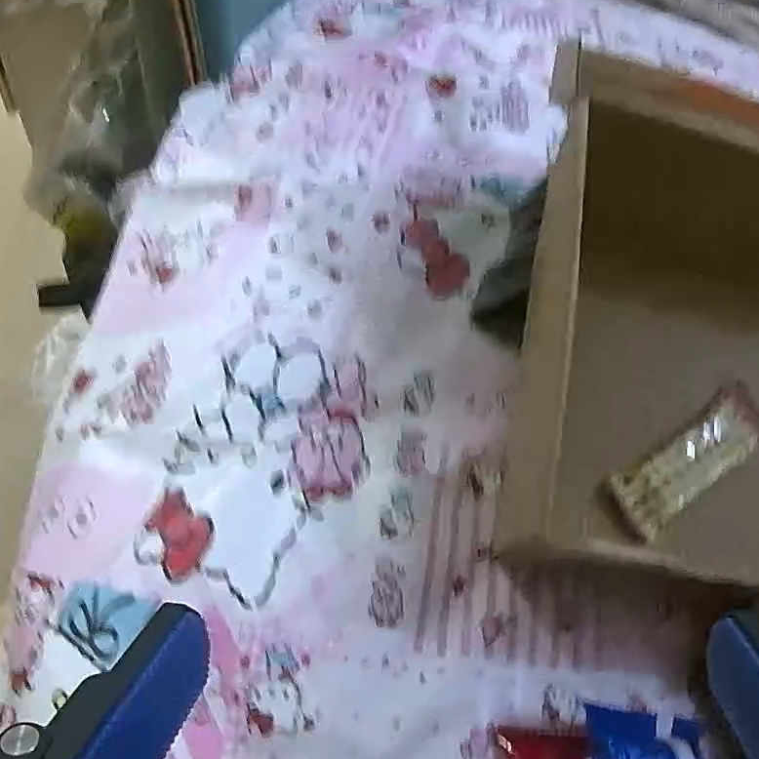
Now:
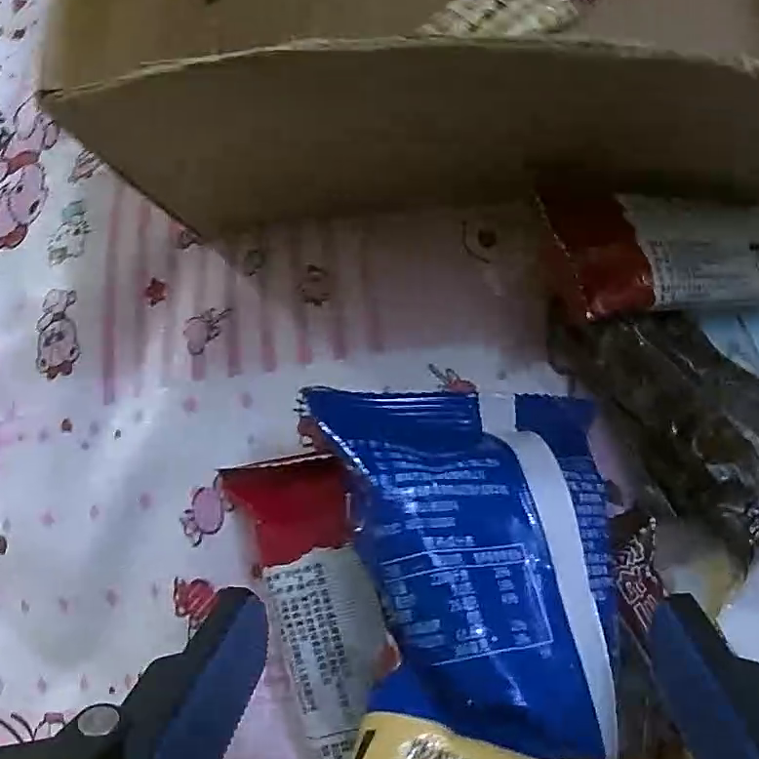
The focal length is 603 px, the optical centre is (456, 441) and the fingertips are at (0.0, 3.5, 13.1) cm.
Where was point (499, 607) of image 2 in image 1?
out of view
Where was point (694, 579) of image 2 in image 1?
out of view
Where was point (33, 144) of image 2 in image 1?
[353, 407]
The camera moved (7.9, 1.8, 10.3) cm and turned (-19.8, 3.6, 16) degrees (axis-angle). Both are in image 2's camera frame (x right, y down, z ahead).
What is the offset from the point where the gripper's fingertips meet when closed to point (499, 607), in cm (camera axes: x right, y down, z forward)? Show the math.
Same point in image 1: out of view, so can't triangulate
Estimated depth ≈ 10.4 cm
Right of the camera = (x - centre x) · depth / focal length = (499 - 456) · 10.4 / 603 = 0.7 cm
Down from the camera = (y - centre y) · depth / focal length = (607 - 441) · 10.4 / 603 = 2.9 cm
Offset = (right, down, depth) - fingertips = (0.7, 2.9, 10.4) - (0.0, 3.5, 13.1) = (0.7, -0.6, -2.7) cm
Would the fingertips close on that exact spot? maybe
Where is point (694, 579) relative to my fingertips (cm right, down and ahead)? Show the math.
Same point in image 1: out of view, so can't triangulate
Estimated depth ≈ 14.1 cm
Right of the camera ≈ 6.0 cm
Down from the camera ≈ 3.5 cm
Offset = (right, down, depth) - fingertips = (6.0, 3.5, 14.1) - (0.0, 3.5, 13.1) = (6.0, 0.0, 1.0) cm
Would the fingertips close on that exact spot? no
